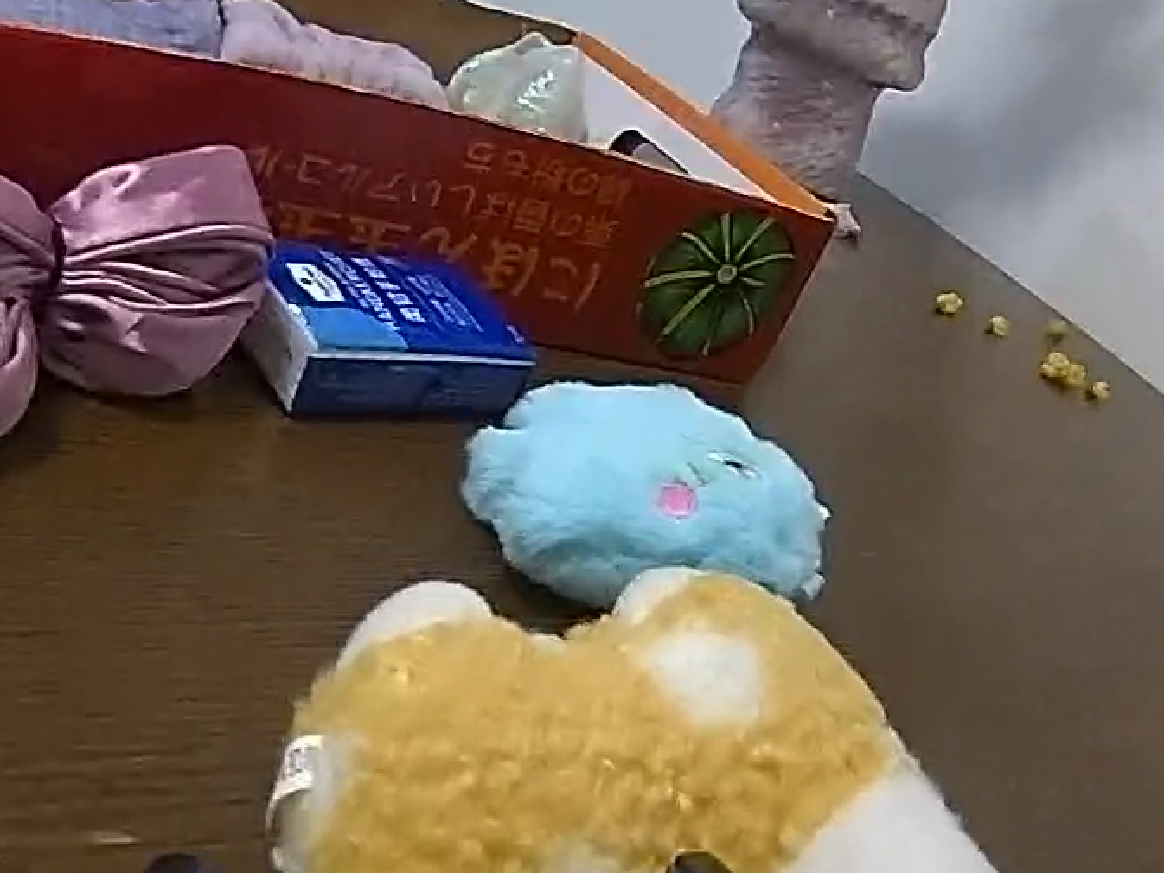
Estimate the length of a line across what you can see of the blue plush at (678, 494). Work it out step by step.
Physical span ≈ 8.5 cm
Opposite edges: (460, 494), (817, 494)
Apparent span = 817 - 460 = 357 px
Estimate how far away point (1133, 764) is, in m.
0.332
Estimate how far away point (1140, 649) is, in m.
0.399
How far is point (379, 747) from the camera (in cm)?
16.1
